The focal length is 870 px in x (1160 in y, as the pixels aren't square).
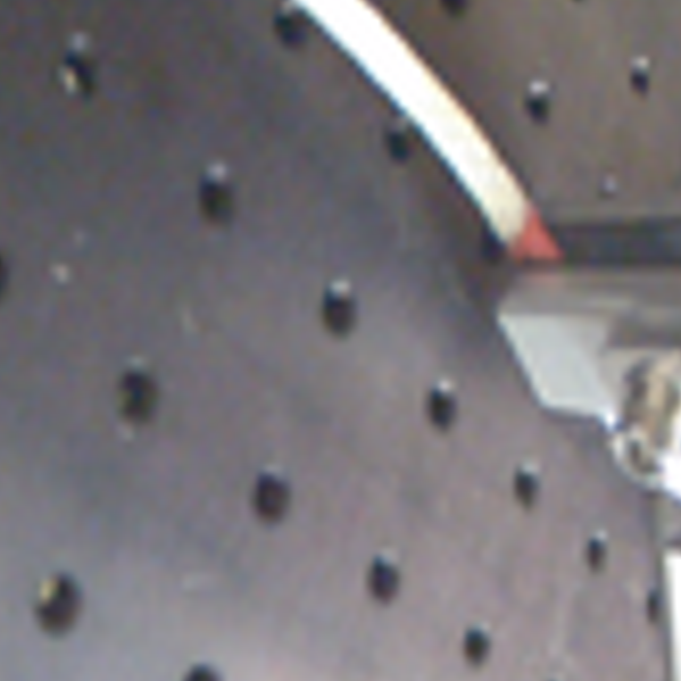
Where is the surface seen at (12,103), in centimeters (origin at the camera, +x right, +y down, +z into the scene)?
(-4.3, -2.3, 10.8)

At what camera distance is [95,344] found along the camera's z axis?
115mm

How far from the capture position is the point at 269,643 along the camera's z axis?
0.130 meters

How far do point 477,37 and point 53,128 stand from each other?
3.08 inches

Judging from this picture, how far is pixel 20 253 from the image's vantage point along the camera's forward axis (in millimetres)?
109

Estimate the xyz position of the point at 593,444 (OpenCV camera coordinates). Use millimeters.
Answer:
(51, 16, 171)

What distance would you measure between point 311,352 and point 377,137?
29 mm

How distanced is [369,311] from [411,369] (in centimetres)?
1.1

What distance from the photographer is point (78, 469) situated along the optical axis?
114 mm

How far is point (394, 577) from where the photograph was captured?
0.144 metres

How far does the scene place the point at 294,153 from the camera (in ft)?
0.433

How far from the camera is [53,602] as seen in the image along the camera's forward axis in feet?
0.376

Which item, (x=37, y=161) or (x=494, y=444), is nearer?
(x=37, y=161)

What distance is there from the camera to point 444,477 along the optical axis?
0.149 m

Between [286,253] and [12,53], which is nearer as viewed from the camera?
[12,53]

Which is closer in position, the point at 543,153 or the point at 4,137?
the point at 4,137

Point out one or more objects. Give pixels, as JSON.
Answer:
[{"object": "cable", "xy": [336, 12]}]

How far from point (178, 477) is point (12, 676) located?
31 mm
